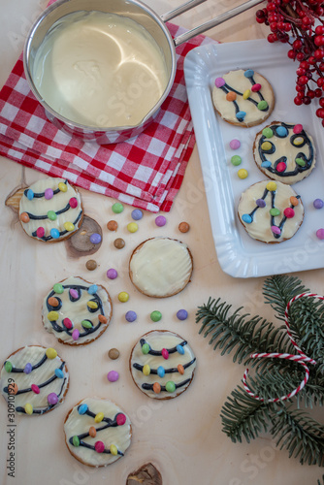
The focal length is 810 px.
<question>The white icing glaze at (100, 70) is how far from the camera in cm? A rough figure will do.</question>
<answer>81</answer>
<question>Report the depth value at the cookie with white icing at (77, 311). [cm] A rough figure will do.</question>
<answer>81</answer>
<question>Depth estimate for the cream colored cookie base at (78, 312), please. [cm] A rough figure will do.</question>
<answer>81</answer>
